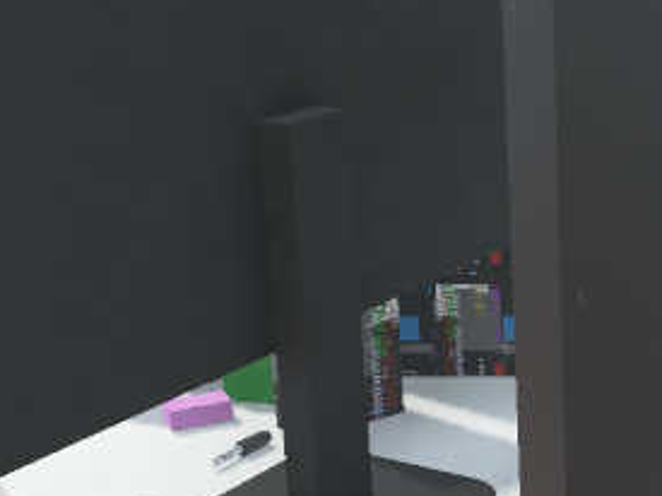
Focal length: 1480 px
### Guess how far the block near (198,410) is from the lens. Answer in centimeters.
117.6 cm.

### Guess how far the spot at (420,355) is from the lens. Answer in centimeters.
125.0 cm.

### Guess how far the spot at (251,176) is from the lens. Answer in centimeters.
88.4 cm.

### Guess how far the monitor near (172,111) is from the lens. Answer in centimeters.
82.7 cm.

### Guess how far the spot at (297,391) is from the lens. Answer in centimeters.
91.3 cm.

### Guess how far the spot at (241,453) is from the lens. Answer in centimeters.
111.2 cm.

